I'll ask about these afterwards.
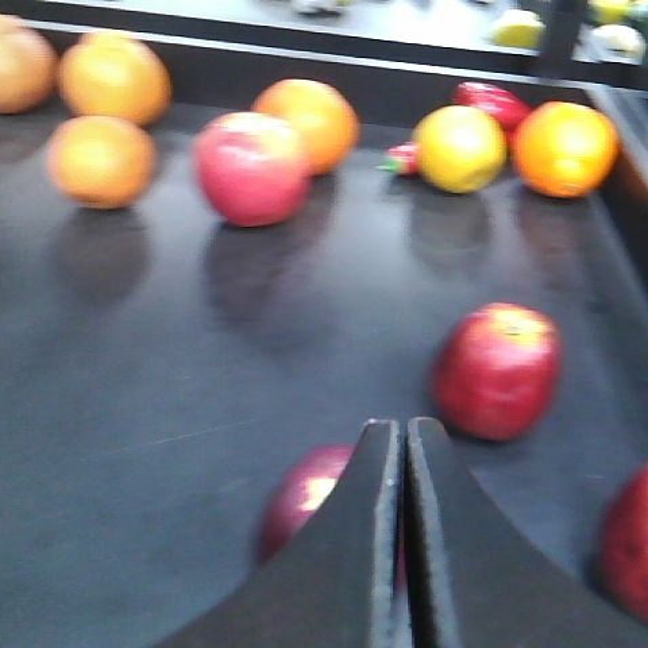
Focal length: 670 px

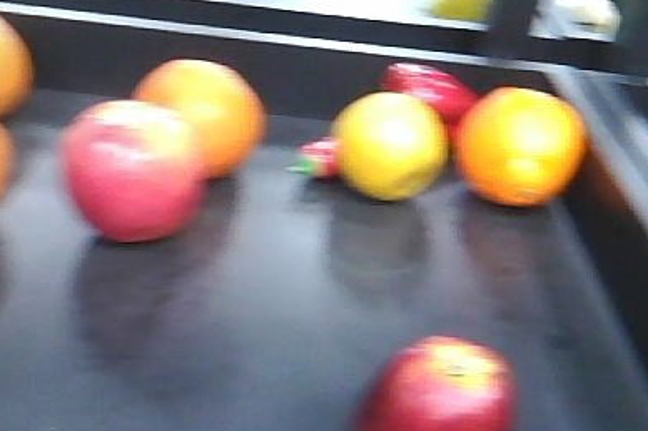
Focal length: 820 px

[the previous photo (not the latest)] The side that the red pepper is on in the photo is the right.
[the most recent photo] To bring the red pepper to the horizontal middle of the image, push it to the left.
